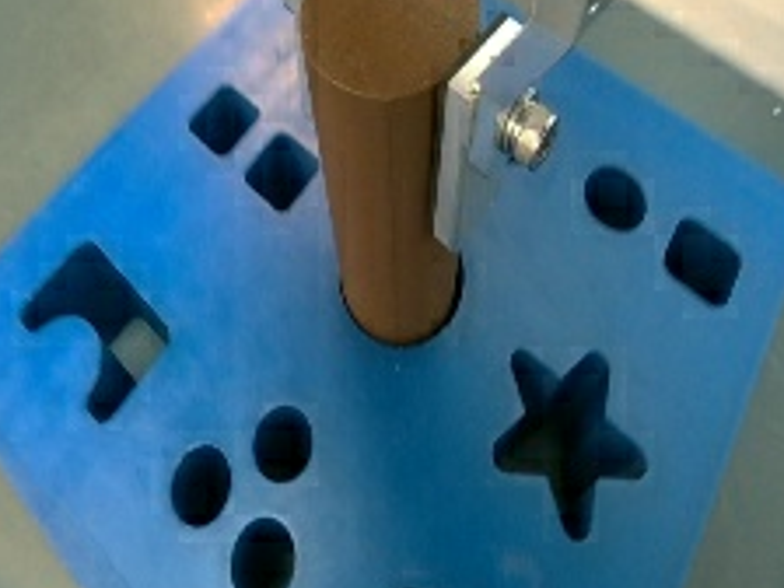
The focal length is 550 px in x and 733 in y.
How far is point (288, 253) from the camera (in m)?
0.195
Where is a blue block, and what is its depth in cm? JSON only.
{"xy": [201, 222], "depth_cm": 20.2}
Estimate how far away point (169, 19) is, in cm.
32.3
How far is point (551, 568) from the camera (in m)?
0.152
